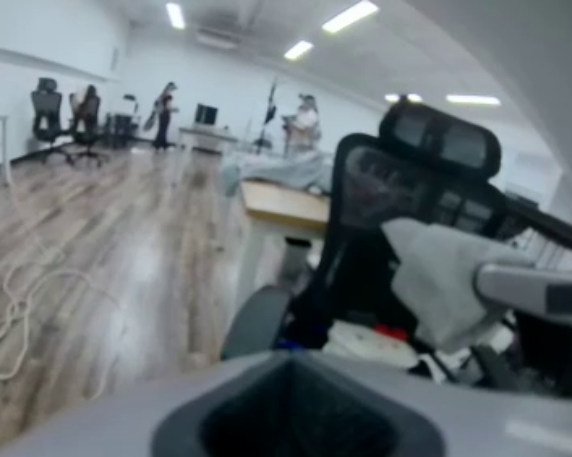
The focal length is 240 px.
**Question:** Find the distance between pixel <81, 315> and the camera. (in metres) Digits only.
**Answer:** 0.92

**Question:** Determine whether pixel <234, 260> is positioned at a distance of less than 3 m from the camera. Return a boolean.
**Answer:** True

**Question:** How far off is pixel <72, 182> from whoever took this picture? (in metres) Digits only.
**Answer:** 2.23

**Question:** Pixel <298, 72>: less than 10 m from camera? Return a boolean.
**Answer:** True

**Question:** Depth estimate for pixel <138, 96>, please. (in metres) Digits only.
**Answer:** 4.62

